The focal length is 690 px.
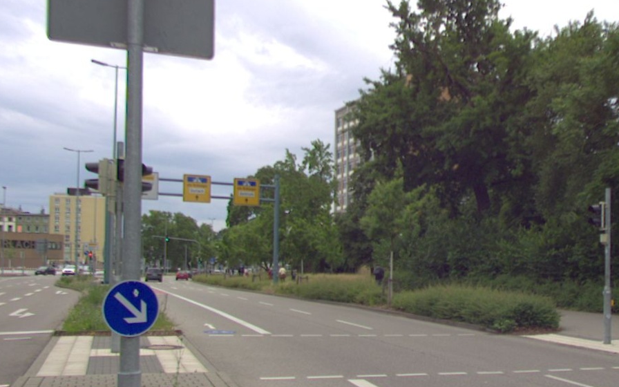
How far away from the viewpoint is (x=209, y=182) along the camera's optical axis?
152ft

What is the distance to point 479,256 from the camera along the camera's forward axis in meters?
33.2

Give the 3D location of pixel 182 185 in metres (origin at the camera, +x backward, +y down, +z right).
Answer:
(-45.63, -0.42, -7.94)

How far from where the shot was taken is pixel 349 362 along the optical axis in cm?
1159

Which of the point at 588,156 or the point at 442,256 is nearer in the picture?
the point at 588,156

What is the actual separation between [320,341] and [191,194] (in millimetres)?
32386

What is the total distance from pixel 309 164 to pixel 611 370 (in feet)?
222

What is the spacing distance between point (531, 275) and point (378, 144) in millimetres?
11369

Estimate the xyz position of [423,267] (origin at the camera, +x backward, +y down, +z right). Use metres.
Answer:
(-38.61, 4.09, 6.53)

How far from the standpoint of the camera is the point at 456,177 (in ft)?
129

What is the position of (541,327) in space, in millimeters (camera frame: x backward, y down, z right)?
(-17744, 3478, 6259)

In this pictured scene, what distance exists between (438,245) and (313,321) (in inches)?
641

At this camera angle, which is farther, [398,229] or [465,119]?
[465,119]

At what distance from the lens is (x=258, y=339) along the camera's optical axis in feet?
49.1

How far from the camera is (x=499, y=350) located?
13.9m

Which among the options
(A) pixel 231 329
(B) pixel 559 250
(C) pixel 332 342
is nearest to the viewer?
(C) pixel 332 342

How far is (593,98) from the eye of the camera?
22815mm

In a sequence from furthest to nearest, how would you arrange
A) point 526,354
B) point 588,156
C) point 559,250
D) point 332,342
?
point 559,250 > point 588,156 > point 332,342 > point 526,354

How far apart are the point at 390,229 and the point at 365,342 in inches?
518

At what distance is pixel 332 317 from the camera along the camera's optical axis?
23.3 meters

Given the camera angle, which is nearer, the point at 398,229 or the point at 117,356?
the point at 117,356

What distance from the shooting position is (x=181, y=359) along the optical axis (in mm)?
11282

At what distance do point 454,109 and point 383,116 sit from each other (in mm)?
3842
